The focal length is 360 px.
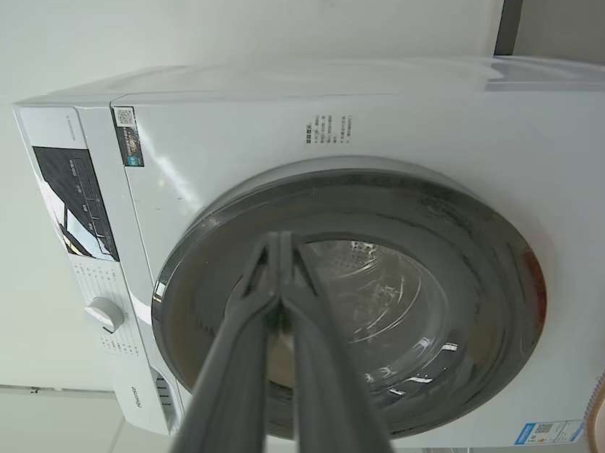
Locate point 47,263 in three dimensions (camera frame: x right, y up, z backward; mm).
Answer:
(-816, -120, -1068)

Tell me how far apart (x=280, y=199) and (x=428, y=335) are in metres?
0.342

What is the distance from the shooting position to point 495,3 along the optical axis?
842 millimetres

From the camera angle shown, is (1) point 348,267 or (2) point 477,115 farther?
(1) point 348,267

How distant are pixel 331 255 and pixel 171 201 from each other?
0.226 metres

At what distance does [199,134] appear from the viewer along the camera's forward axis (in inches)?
14.78

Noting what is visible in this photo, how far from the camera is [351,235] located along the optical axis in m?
0.406

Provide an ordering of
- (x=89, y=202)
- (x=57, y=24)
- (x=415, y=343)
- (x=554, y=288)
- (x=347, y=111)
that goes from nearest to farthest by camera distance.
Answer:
(x=347, y=111), (x=89, y=202), (x=554, y=288), (x=415, y=343), (x=57, y=24)

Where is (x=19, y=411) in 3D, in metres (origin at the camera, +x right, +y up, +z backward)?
(-1.062, -0.700, -1.229)

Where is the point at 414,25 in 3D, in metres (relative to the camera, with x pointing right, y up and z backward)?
(0.267, 0.481, -0.861)

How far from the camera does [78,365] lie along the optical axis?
1266 millimetres

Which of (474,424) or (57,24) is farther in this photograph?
(57,24)

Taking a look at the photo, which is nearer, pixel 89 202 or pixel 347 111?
pixel 347 111

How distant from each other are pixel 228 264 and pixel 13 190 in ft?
3.099

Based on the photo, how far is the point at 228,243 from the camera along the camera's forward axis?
15.15 inches

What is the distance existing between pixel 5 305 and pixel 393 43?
4.815 feet

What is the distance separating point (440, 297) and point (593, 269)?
0.628 ft

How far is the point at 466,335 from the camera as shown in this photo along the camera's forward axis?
48.3cm

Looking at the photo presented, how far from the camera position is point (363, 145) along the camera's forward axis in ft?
1.264

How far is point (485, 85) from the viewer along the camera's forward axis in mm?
393

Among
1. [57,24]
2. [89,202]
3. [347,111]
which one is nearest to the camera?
[347,111]

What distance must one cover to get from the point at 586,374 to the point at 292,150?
579 millimetres

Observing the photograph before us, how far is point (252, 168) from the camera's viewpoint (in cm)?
39.6
